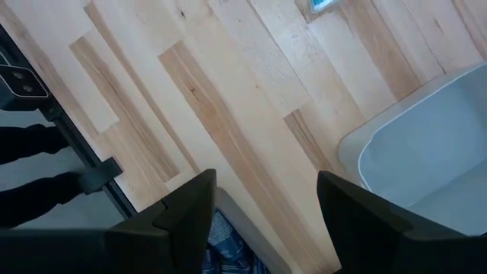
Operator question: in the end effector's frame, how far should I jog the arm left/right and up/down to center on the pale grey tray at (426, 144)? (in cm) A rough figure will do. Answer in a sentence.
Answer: In the gripper frame, pointing the fingers straight at the pale grey tray at (426, 144) calls for a shift of 22 cm right and 6 cm down.
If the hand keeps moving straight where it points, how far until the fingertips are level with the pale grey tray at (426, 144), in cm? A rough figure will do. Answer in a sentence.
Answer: The pale grey tray at (426, 144) lies ahead of the gripper tips, along the gripper axis, by 19 cm.
